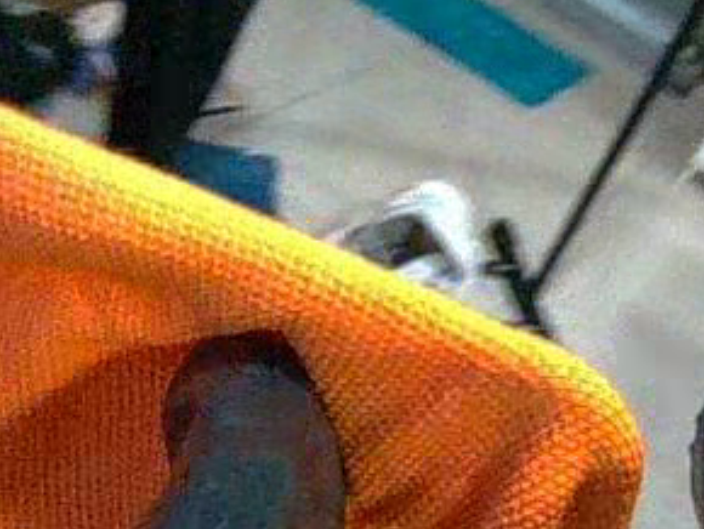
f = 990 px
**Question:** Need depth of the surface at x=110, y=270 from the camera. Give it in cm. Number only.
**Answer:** 10.0

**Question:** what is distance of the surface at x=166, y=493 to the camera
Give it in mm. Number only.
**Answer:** 73

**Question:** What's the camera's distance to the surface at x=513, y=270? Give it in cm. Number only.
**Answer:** 132.0

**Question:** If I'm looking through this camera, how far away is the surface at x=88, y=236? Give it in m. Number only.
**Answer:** 0.097

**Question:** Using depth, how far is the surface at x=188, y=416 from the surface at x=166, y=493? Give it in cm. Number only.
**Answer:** 1.7

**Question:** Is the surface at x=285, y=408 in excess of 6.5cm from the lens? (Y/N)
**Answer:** Y

